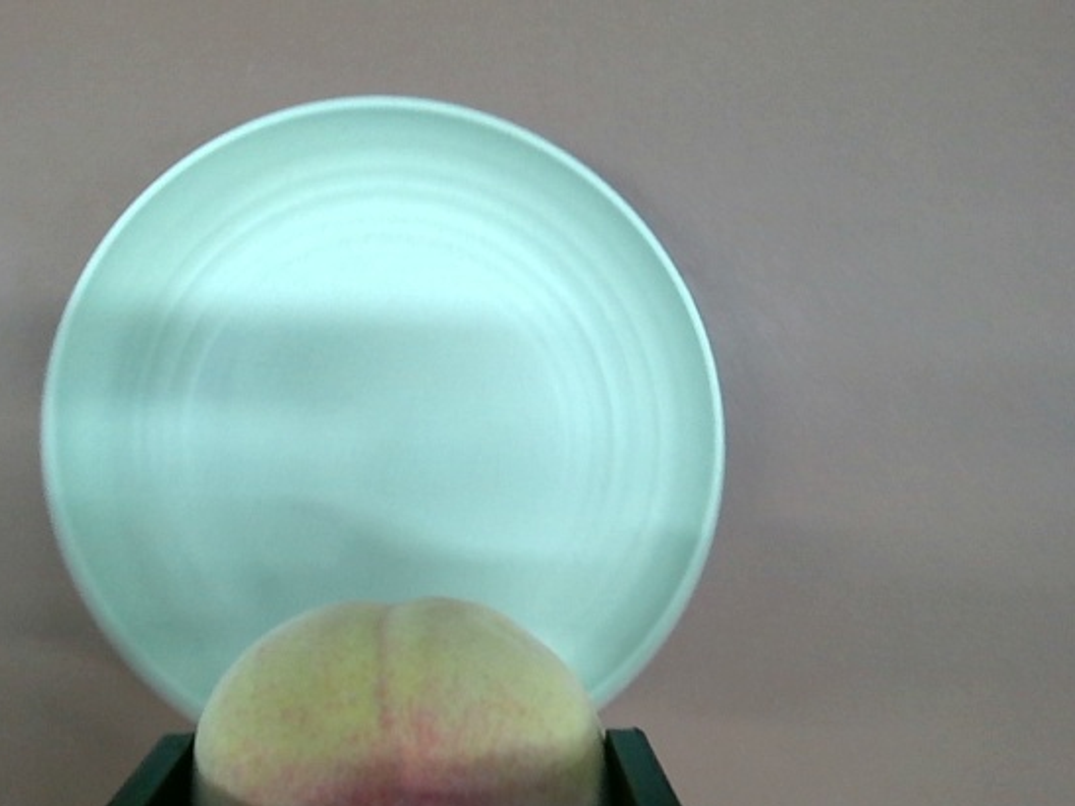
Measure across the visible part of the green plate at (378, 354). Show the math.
Actual size ~ 22.4 cm
Edge pixels: (43, 415), (716, 392)
Apparent size = sqrt((716 - 43)**2 + (415 - 392)**2) = 673 px
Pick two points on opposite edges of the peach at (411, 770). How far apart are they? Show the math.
Actual size ~ 7.1 cm
Edge pixels: (197, 770), (602, 770)
Apparent size = 602 - 197 = 405 px
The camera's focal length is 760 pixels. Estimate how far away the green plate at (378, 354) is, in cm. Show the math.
Distance = focal length * actual size / apparent size = 760 * 22.4 / 673 = 25.3 cm
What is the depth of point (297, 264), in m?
0.256
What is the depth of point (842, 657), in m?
0.277
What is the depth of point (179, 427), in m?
0.264
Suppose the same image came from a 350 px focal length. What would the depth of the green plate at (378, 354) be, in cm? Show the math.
Distance = focal length * actual size / apparent size = 350 * 22.4 / 673 = 11.6 cm
